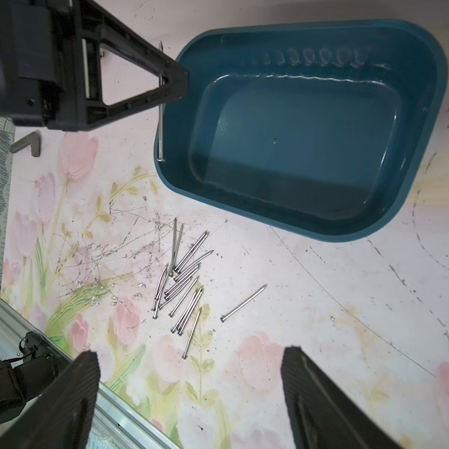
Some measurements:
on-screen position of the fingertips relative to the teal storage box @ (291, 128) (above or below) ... below
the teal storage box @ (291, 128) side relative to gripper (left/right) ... right
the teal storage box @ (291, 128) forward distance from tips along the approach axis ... 234 millimetres
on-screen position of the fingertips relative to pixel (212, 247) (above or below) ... below
